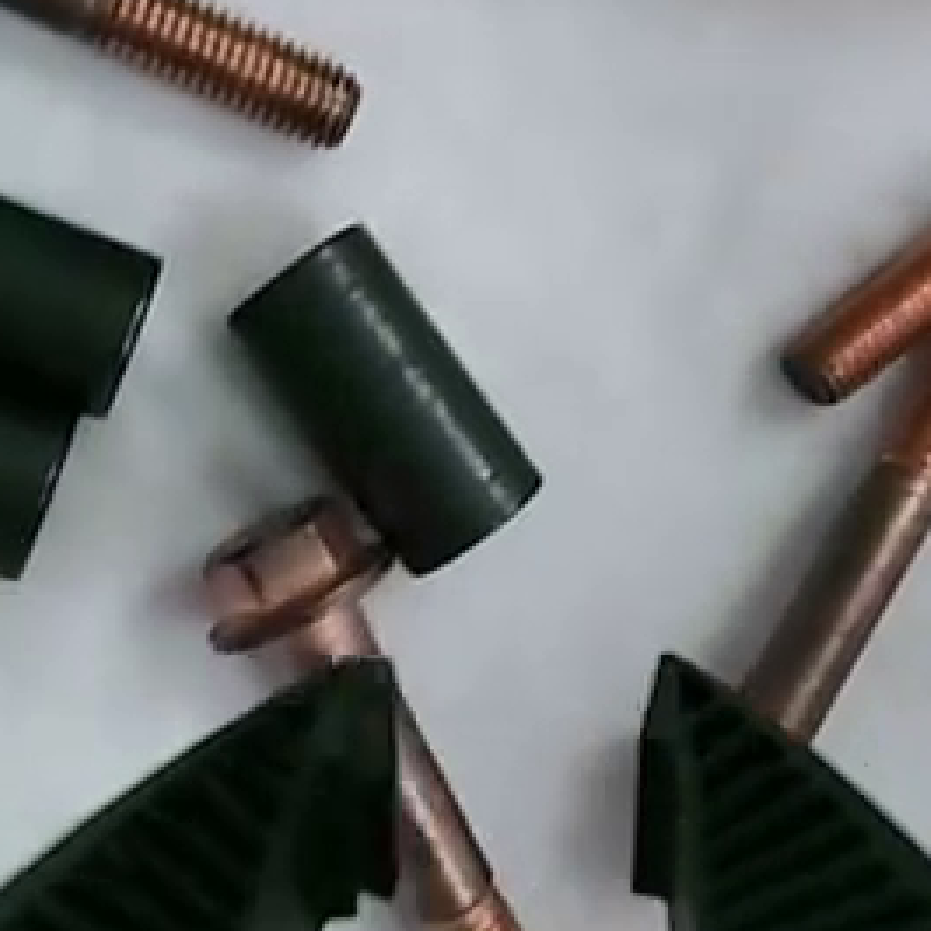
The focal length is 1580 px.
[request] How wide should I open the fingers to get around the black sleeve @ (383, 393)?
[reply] 1.8 centimetres
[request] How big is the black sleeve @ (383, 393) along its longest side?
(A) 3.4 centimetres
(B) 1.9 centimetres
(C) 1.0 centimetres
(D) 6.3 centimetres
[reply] (A)
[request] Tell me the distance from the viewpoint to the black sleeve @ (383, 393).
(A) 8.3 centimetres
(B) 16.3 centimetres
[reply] (B)
